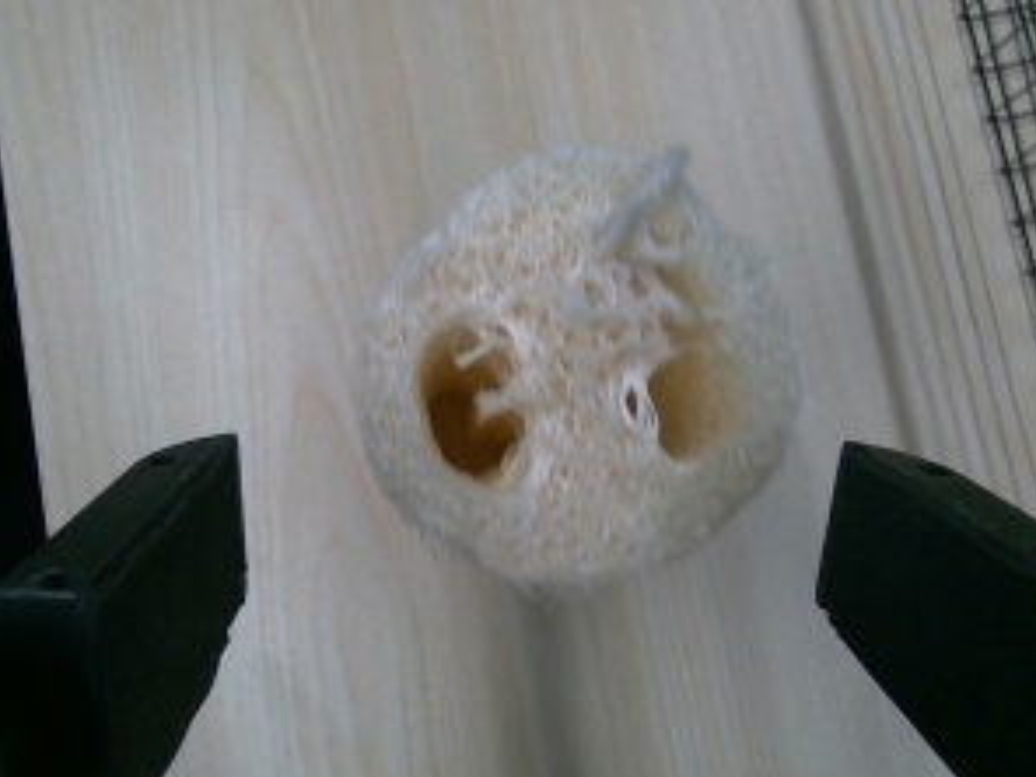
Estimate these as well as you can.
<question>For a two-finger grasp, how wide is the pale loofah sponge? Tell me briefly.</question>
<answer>My estimate is 5.9 cm.</answer>
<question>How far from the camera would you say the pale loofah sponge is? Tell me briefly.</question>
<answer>Roughly 10.4 cm from the viewpoint.</answer>
